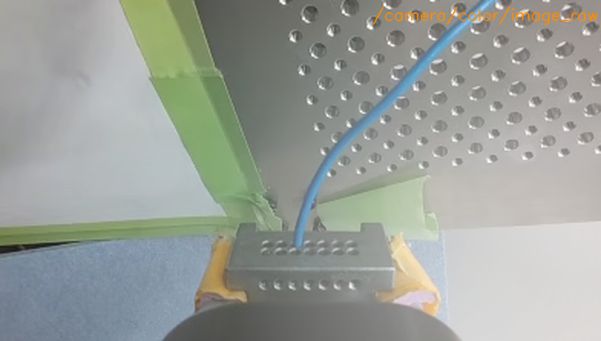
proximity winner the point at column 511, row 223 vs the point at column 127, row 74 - the point at column 127, row 74
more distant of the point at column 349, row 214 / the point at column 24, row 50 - the point at column 349, row 214
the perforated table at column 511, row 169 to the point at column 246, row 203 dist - 184 mm
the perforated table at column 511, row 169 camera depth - 291 mm
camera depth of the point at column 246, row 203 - 346 mm
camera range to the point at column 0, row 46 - 277 mm
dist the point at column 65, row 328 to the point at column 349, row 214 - 337 mm
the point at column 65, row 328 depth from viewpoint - 471 mm
